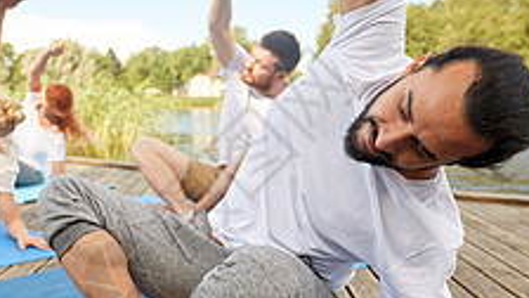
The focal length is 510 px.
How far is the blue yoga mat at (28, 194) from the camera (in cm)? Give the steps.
Opposite edges: (15, 189), (45, 185)
Real size ≈ 23.4 cm
Size in pixels = sqrt((45 - 15)^2 + (189 - 185)^2) = 30 px
Depth = focal length * real size / size in pixels = 510 * 23.4 / 30 = 397.8 cm
